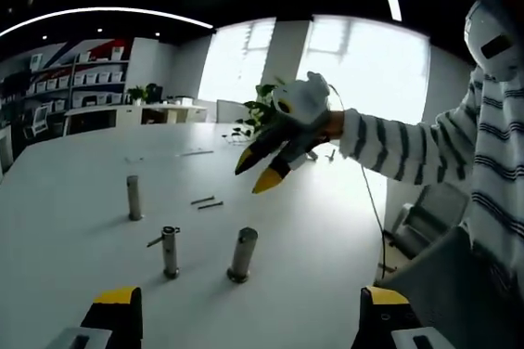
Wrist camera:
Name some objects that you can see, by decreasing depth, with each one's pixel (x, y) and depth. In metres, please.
white storage bin: [102, 97]; 3.175 m
green potted plant: [137, 94]; 2.403 m
white desk: [126, 115]; 2.150 m
metal cylinder: [134, 198]; 0.247 m
metal cylinder: [238, 271]; 0.208 m
metal cylinder: [169, 245]; 0.173 m

